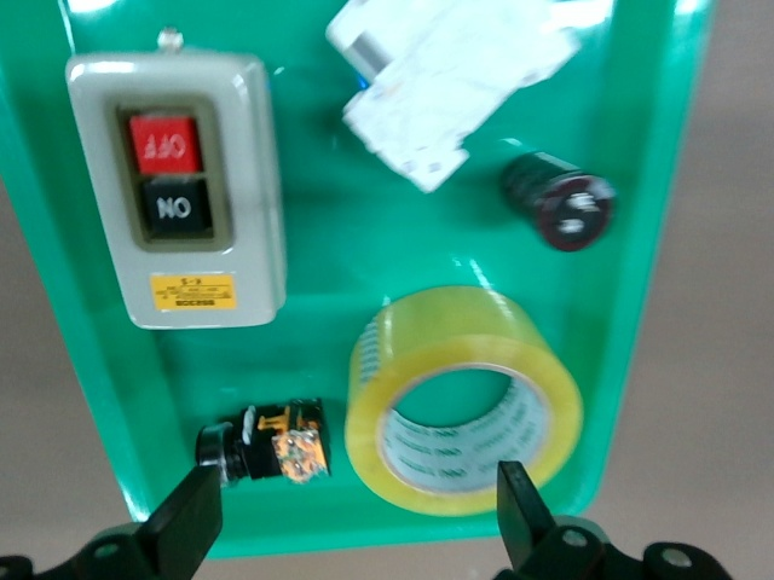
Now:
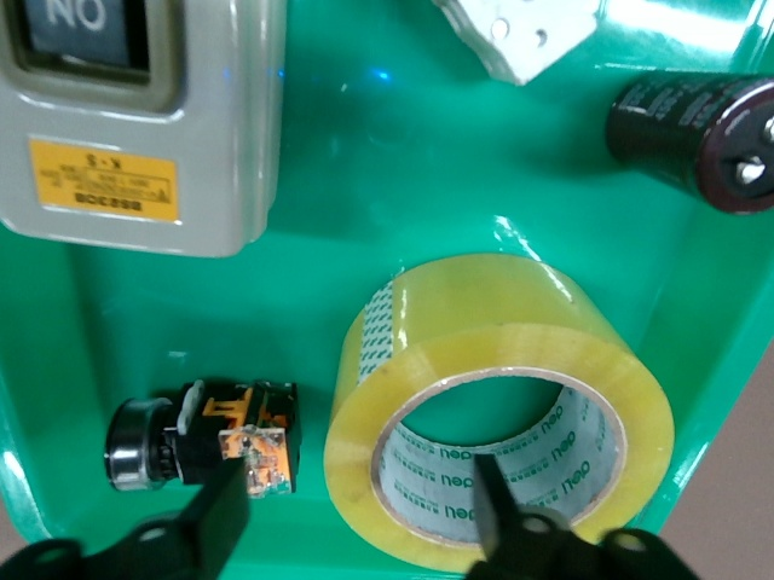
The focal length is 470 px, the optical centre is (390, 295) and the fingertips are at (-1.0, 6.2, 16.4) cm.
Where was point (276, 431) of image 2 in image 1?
[311, 433]
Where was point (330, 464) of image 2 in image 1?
[350, 447]
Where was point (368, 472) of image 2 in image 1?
[376, 449]
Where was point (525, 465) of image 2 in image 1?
[494, 433]
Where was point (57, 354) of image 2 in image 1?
[152, 401]
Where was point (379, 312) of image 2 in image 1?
[369, 339]
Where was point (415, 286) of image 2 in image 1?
[392, 318]
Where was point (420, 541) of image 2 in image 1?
[423, 495]
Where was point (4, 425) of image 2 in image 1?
[126, 455]
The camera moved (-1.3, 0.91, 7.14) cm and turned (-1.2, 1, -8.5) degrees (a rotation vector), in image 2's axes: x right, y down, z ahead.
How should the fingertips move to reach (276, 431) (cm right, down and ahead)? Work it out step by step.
Same point in image 1: (311, 433)
Lens distortion: small
With the camera's turn undone = (311, 433) rotated by (1.2, -1, 8.5) degrees = (284, 409)
Shift in y = 409 - 431 = -22 px
Pixels from centre = 409 - 295 = 114 px
Depth = (focal length * move down - pixels from centre * move ahead) / shift = (470 * 0.91 - 114 * 7.14) / (-22) = (427.7 - 813.96) / (-22) = -386.26 / (-22) = 17.6 cm
Right of the camera = (x - centre x) * depth / focal length = (276 - 390) * 17.6 / 470 = -4.3 cm
Down from the camera = (y - centre y) * depth / focal length = (431 - 295) * 17.6 / 470 = 5.1 cm
From the fingertips = (right, down, depth) - fingertips = (-4.3, 5.1, 17.6) - (-1.0, 6.2, 16.4) = (-3.3, -1.1, 1.2) cm
Between the fingers? maybe
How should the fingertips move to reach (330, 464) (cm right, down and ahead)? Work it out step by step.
Same point in image 1: (350, 447)
Lens distortion: small
With the camera's turn undone = (350, 447) rotated by (1.2, -1, 8.5) degrees = (321, 428)
Shift in y = 428 - 464 = -36 px
Pixels from centre = 428 - 295 = 133 px
Depth = (focal length * move down - pixels from centre * move ahead) / shift = (470 * 0.91 - 133 * 7.14) / (-36) = (427.7 - 949.62) / (-36) = -521.92 / (-36) = 14.5 cm
Right of the camera = (x - centre x) * depth / focal length = (330 - 390) * 14.5 / 470 = -1.9 cm
Down from the camera = (y - centre y) * depth / focal length = (464 - 295) * 14.5 / 470 = 5.2 cm
From the fingertips = (right, down, depth) - fingertips = (-1.9, 5.2, 14.5) - (-1.0, 6.2, 16.4) = (-0.9, -1.0, -1.9) cm
Between the fingers? maybe
